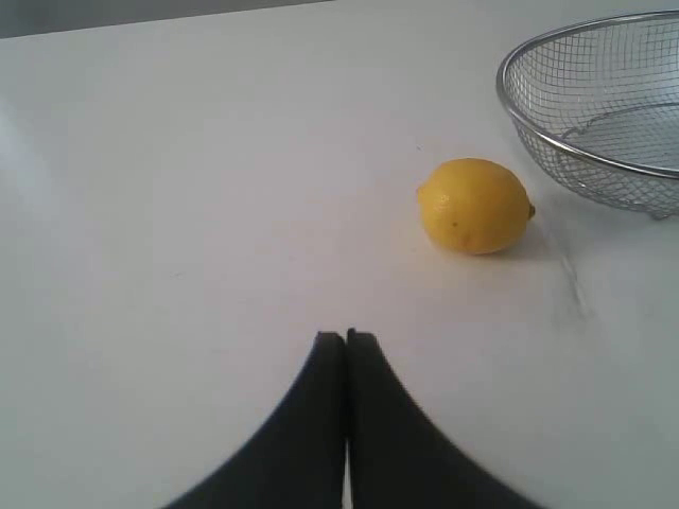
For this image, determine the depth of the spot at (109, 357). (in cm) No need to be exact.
about 27 centimeters
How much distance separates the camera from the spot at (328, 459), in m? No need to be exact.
about 0.07 meters
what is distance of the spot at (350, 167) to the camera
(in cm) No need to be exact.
about 39 centimeters
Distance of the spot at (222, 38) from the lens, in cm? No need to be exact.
about 60 centimeters
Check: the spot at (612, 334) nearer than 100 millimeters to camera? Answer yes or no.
no
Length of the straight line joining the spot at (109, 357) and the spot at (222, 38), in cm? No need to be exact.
about 43 centimeters
